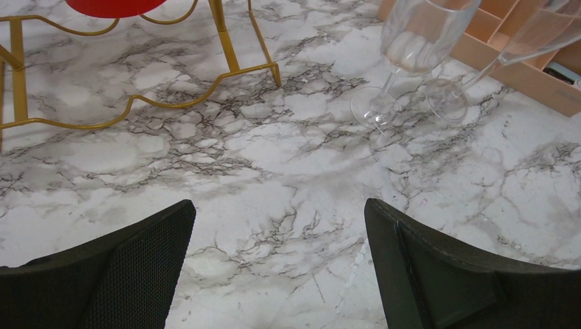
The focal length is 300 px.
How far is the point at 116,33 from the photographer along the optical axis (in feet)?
1.386

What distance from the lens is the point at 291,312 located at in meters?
0.300

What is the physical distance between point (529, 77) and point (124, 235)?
52.5 cm

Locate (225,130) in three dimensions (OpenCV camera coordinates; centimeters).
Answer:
(-8.2, -4.2, 37.5)

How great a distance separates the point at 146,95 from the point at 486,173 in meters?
0.453

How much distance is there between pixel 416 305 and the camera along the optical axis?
9.0 centimetres

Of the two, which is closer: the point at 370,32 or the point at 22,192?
the point at 22,192

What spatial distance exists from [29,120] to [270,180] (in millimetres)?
261

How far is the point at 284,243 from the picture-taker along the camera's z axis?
32.6 cm

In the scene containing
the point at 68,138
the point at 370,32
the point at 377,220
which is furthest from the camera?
the point at 370,32

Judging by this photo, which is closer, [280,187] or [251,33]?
[280,187]

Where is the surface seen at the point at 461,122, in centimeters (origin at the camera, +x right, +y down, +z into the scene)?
(23.7, -5.8, 40.7)

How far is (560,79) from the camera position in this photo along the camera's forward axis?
0.429 metres

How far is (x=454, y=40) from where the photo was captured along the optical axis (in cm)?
25.9

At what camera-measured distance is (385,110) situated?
0.403 m

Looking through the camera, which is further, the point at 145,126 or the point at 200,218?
the point at 145,126

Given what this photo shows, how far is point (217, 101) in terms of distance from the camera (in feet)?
1.282

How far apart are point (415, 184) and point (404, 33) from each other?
183mm

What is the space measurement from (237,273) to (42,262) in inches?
9.95

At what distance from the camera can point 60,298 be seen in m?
0.063

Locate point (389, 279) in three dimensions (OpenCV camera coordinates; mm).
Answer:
(38, 44, 113)

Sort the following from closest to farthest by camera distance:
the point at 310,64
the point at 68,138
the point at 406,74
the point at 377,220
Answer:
1. the point at 377,220
2. the point at 406,74
3. the point at 68,138
4. the point at 310,64
